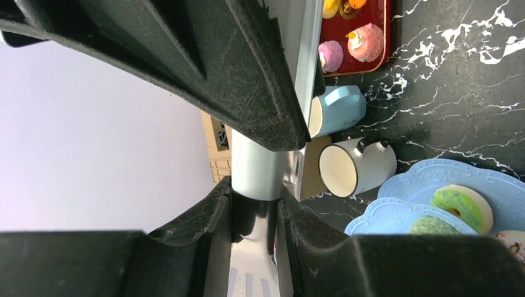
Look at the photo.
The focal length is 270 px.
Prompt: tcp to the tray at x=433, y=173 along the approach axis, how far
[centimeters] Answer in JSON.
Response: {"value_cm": 13.1}

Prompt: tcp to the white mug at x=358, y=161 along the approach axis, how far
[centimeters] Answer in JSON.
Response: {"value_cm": 15.6}

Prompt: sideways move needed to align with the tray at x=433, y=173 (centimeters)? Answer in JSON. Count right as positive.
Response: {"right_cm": 24.8}

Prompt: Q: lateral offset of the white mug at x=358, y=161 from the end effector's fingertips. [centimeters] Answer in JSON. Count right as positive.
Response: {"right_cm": 14.9}

